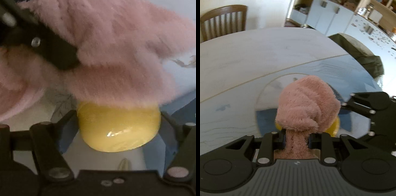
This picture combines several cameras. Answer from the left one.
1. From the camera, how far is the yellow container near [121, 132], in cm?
About 11.5 cm.
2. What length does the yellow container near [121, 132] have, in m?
About 0.051 m.
